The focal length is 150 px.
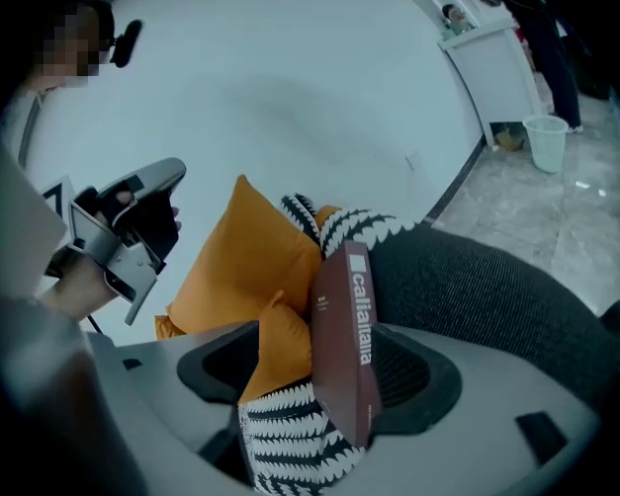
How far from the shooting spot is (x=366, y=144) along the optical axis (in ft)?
1.549

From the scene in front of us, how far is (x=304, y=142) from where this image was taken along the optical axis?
43.3 cm

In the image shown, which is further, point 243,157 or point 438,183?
point 438,183

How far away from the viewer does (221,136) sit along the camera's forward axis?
36.7 centimetres

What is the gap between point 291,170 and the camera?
459 millimetres

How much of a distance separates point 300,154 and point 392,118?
423mm

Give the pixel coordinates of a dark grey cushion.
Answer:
(489, 292)

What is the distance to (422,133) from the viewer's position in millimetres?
488

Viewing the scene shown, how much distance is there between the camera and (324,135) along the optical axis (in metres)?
0.436

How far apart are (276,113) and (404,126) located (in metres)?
0.524

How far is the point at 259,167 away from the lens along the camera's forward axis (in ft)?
1.424

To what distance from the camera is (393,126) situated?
0.459m

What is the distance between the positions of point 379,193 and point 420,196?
10.31 inches

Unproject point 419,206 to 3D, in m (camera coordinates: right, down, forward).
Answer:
(0.539, -0.208, 0.624)

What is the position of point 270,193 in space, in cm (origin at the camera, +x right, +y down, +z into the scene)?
(-13.1, -18.2, 47.2)

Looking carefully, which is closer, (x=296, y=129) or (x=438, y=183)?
(x=296, y=129)

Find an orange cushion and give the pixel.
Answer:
[243,273]

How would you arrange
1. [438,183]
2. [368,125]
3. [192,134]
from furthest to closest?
[438,183] → [368,125] → [192,134]

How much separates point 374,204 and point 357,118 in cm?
33.6
